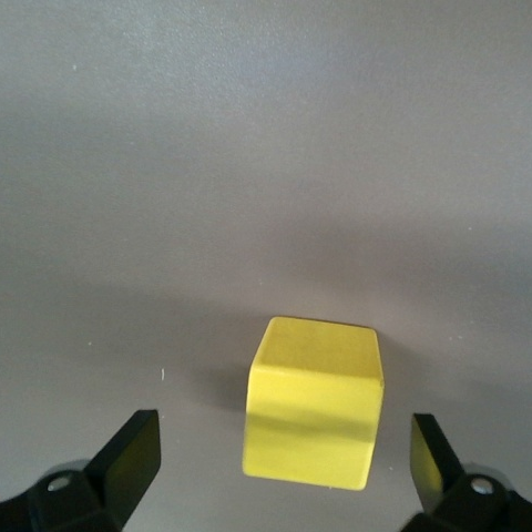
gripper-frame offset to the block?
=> right: 10 mm / up: 22 mm / back: 9 mm
